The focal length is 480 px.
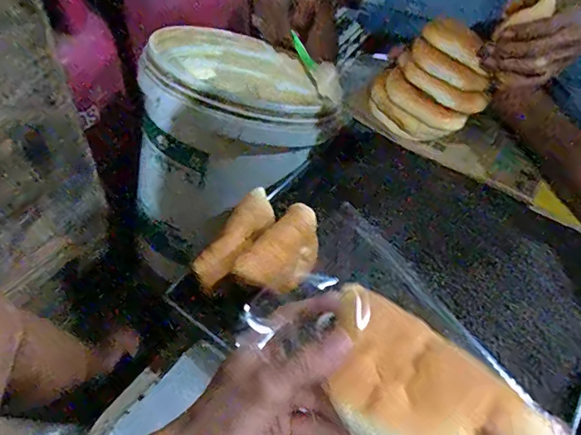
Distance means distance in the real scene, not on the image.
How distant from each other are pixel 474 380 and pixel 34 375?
1.658ft

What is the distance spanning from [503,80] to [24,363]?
72.9 centimetres

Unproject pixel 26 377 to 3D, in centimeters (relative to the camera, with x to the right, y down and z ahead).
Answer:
(-30.3, 18.3, 54.4)

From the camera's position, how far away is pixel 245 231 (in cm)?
59.3

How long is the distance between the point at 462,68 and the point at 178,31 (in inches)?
18.27

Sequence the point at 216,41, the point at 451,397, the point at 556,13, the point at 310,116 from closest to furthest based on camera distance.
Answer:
the point at 451,397
the point at 556,13
the point at 310,116
the point at 216,41

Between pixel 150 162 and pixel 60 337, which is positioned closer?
pixel 60 337

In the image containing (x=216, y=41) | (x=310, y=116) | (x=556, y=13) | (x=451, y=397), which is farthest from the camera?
(x=216, y=41)

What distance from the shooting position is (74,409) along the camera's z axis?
1.909 feet

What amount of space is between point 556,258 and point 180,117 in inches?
22.82

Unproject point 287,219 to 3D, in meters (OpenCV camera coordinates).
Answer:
(-0.004, 0.003, 0.599)

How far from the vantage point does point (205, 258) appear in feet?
1.87

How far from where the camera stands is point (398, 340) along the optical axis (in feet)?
0.90

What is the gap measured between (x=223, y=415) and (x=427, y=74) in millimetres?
592

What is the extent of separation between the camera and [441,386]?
255 millimetres

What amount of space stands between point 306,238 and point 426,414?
0.36m

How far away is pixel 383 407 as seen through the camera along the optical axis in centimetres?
25.8

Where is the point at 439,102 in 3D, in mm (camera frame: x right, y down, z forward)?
(225, -174, 717)

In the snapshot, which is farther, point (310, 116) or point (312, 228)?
point (310, 116)

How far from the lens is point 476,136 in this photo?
0.73 m

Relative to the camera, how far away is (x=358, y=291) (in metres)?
0.31

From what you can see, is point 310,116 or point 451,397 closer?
point 451,397

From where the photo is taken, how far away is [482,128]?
0.72 metres
